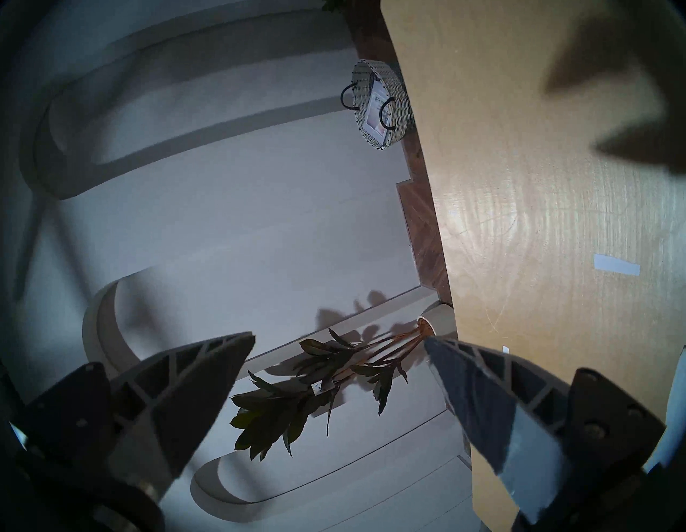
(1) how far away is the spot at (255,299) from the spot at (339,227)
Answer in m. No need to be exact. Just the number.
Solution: 0.7
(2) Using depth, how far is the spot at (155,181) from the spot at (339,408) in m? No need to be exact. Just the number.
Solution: 1.9
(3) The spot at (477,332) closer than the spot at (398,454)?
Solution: yep
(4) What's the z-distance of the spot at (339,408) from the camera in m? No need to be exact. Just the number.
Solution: 1.9
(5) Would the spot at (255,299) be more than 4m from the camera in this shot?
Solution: nope
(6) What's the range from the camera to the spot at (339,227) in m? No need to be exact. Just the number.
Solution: 1.7
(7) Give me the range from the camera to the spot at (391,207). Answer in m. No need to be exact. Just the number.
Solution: 1.8
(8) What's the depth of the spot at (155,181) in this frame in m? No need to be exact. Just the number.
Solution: 1.2
